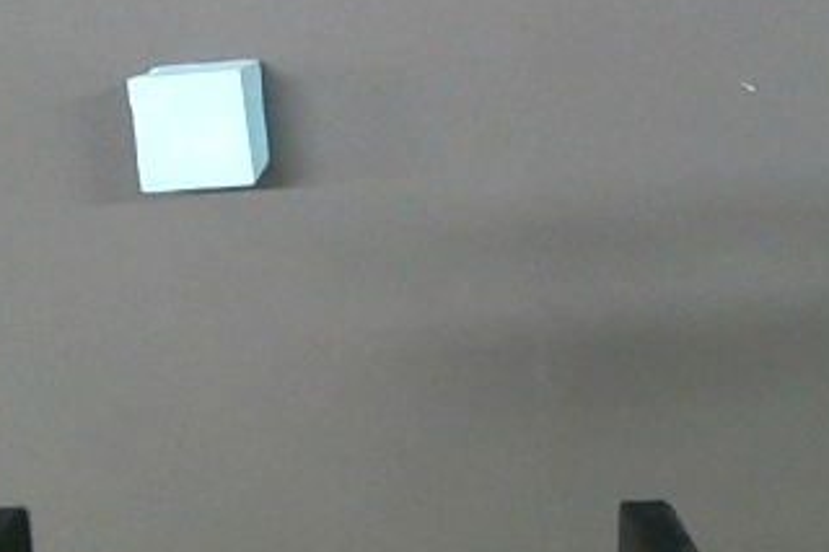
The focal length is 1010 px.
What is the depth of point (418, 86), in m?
0.564
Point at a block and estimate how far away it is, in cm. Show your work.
Position in the image: (198, 112)
Edges: (193, 62), (204, 186)
Span in the image = √((204 − 193)² + (186 − 62)²) = 124 px
True span ≈ 6.2 cm
Distance = focal length × true span / span in the image = 1010 × 6.2 / 124 = 50.5 cm
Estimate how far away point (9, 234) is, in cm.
58.3
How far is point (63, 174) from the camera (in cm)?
57.6
